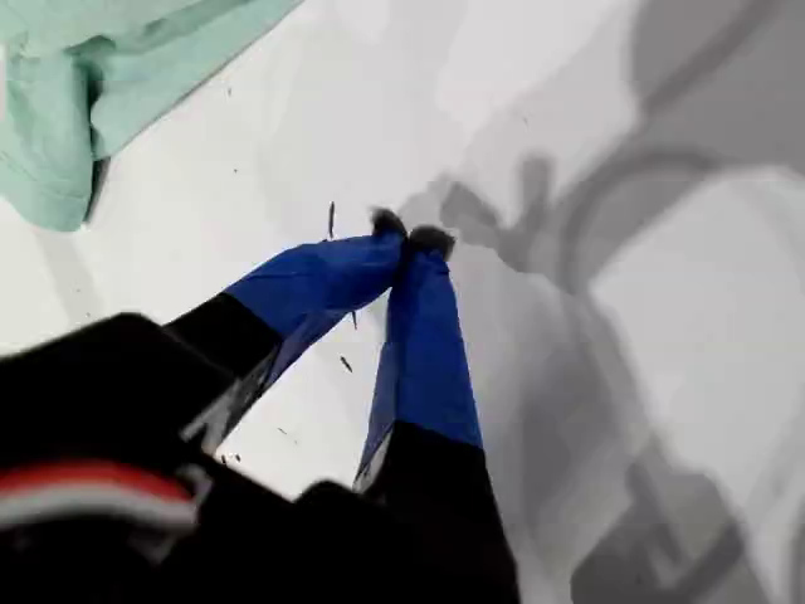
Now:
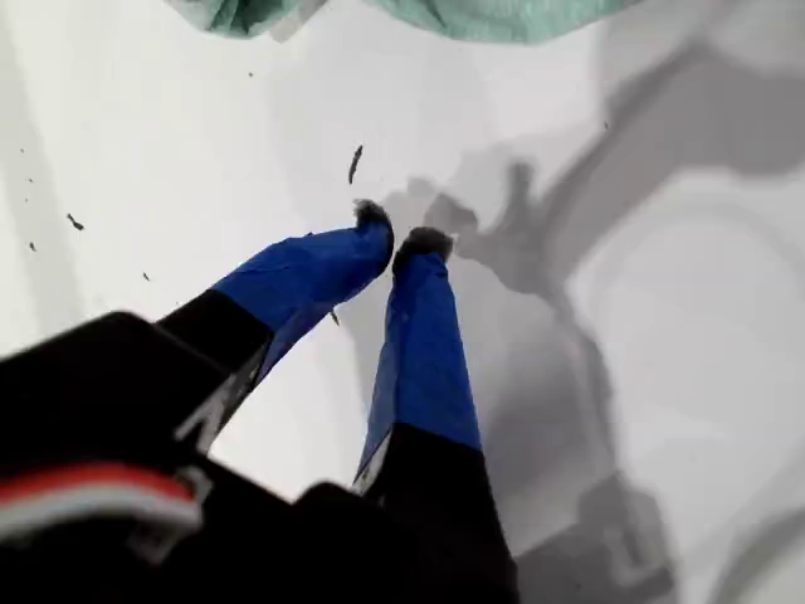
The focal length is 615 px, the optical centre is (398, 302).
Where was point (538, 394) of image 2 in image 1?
[543, 384]
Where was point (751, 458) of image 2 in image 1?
[767, 389]
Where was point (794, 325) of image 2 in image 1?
[756, 236]
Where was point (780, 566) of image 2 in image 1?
out of view
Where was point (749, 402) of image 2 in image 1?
[742, 329]
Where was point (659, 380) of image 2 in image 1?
[650, 334]
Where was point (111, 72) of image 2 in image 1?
[136, 209]
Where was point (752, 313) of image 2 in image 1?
[713, 238]
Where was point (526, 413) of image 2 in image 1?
[538, 407]
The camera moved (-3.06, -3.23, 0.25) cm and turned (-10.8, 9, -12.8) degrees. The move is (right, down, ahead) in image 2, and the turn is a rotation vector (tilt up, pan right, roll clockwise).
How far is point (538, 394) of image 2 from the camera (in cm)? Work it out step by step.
In image 1: (543, 384)
Lens distortion: small
Without the rotation = (543, 384) rotated by (10.8, -9, 12.8) degrees = (435, 286)
Parallax in y = 286 - 394 = -108 px
Pixels from centre = 286 - 302 = -16 px
Depth = (focal length * move down - pixels from centre * move ahead) / parallax = (615 * (-3.23) - (-16) * 0.25) / (-108) = (-1986.45 - (-4)) / (-108) = -1982.45 / (-108) = 18.4 cm
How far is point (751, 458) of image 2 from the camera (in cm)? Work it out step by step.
In image 1: (767, 389)
Lens distortion: small
Without the rotation = (767, 389) rotated by (10.8, -9, 12.8) degrees = (628, 333)
Parallax in y = 333 - 458 = -125 px
Pixels from centre = 333 - 302 = 31 px
Depth = (focal length * move down - pixels from centre * move ahead) / parallax = (615 * (-3.23) - 31 * 0.25) / (-125) = (-1986.45 - 7.75) / (-125) = -1994.2 / (-125) = 16.0 cm
